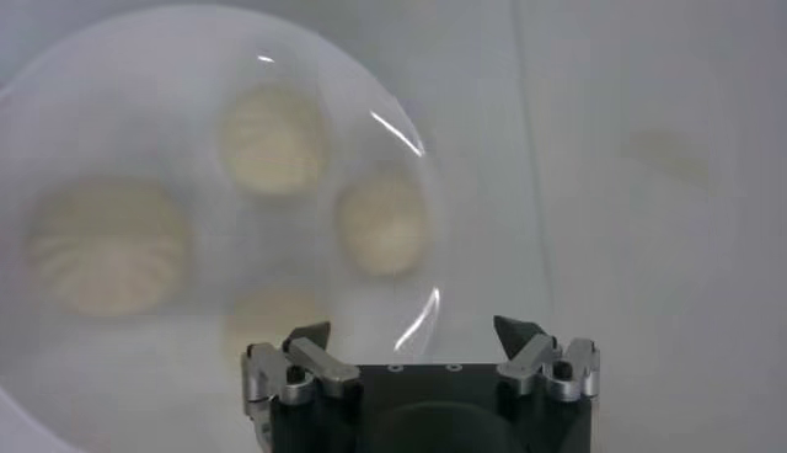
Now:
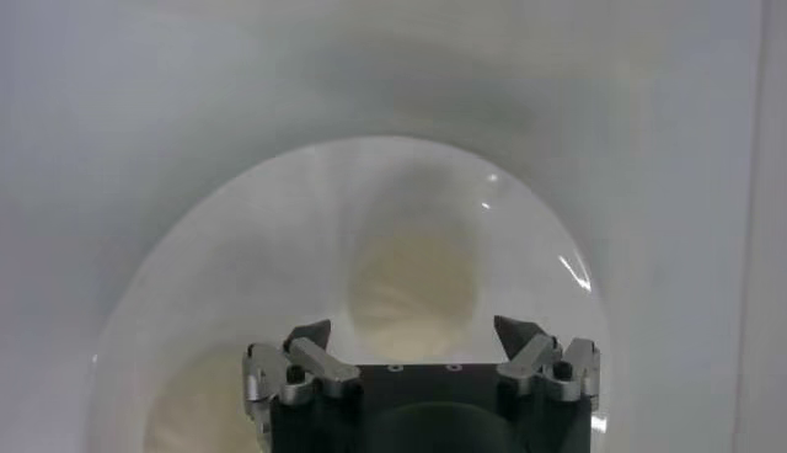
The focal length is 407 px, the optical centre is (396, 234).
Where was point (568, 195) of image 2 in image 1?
[383, 83]
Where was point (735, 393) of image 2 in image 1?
[529, 235]
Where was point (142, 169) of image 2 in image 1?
out of view
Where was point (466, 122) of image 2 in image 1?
[295, 23]
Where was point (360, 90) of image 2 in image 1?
out of view
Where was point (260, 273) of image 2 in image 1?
[128, 126]
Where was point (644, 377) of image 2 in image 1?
[465, 222]
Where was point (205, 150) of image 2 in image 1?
[58, 19]
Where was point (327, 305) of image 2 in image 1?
[196, 156]
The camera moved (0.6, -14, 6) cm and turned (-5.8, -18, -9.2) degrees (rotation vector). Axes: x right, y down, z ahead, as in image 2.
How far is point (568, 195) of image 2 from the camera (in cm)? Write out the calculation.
Same point in image 1: (383, 83)
Lens distortion: small
Corrected for the turn = (383, 83) rotated by (5.8, 18, 9.2) degrees = (547, 35)
Disparity in y = 35 - 195 = -160 px
Pixels from centre = 35 - 234 = -199 px
Depth = (focal length * move down - pixels from centre * move ahead) / disparity = (407 * (-14) - (-199) * 6) / (-160) = (-5698 - (-1194)) / (-160) = -4504 / (-160) = 28.1 cm
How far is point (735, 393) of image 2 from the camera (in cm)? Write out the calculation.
Same point in image 1: (529, 235)
Lens distortion: small
Corrected for the turn = (529, 235) rotated by (5.8, 18, 9.2) degrees = (694, 227)
Disparity in y = 227 - 393 = -166 px
Pixels from centre = 227 - 234 = -7 px
Depth = (focal length * move down - pixels from centre * move ahead) / disparity = (407 * (-14) - (-7) * 6) / (-166) = (-5698 - (-42)) / (-166) = -5656 / (-166) = 34.1 cm
